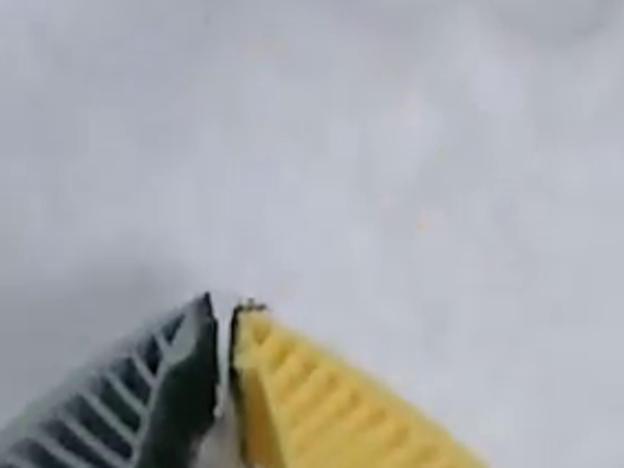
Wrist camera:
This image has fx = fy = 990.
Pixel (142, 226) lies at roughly 0.147 meters from the camera.
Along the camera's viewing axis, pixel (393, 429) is 0.111 meters out.
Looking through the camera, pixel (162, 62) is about 0.148 meters away.
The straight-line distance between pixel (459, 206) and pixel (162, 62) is 0.049 meters.
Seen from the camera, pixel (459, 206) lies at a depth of 0.141 meters.
